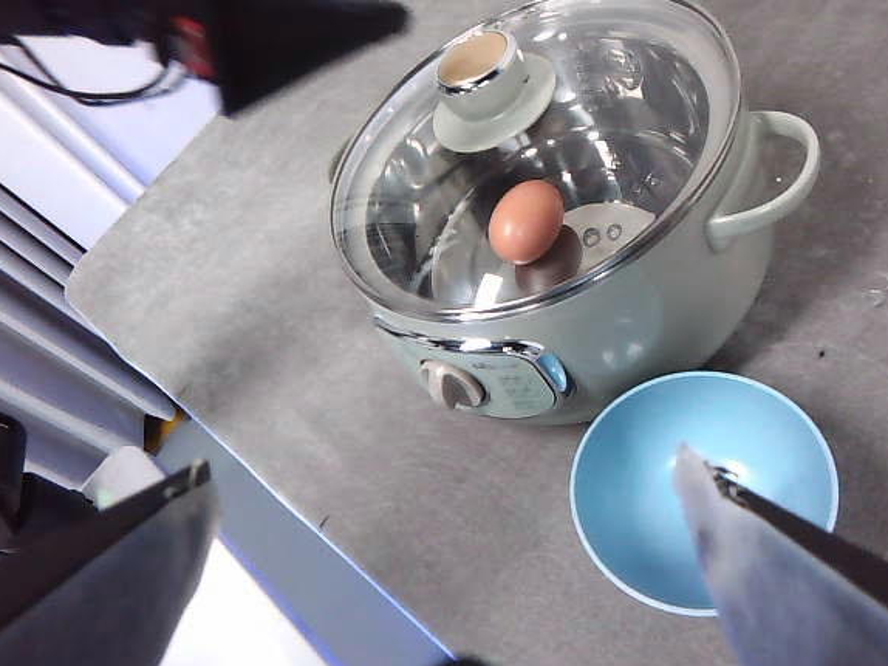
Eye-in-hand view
If the robot picked up the brown egg, which way would it have to carry it in the image to reach the steamer, down or up?
down
In the camera's frame, what displacement brings the brown egg @ x=526, y=222 to where the lid @ x=627, y=101 is? Give left/right, up/down and forward/back. [millimetres]
right by 60 millimetres / up by 72 millimetres / back by 5 millimetres
